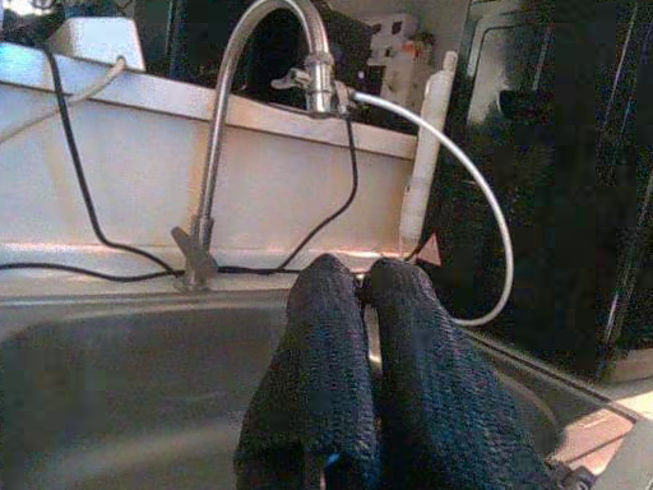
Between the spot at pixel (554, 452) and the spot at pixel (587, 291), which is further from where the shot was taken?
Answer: spot at pixel (587, 291)
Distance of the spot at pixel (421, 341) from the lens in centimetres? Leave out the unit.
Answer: 7.0
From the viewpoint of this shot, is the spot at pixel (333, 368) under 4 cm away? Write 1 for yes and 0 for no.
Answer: 0
